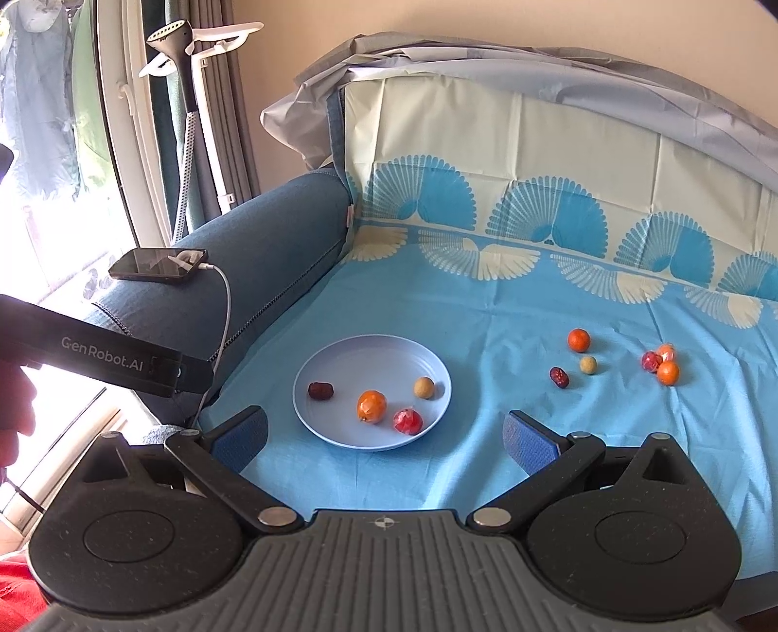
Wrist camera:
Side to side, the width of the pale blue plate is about 20 centimeters.
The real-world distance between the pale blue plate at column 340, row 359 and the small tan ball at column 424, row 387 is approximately 13 centimeters.
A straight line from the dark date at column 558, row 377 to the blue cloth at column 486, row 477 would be 18 centimeters long.
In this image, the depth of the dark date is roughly 44 centimeters.
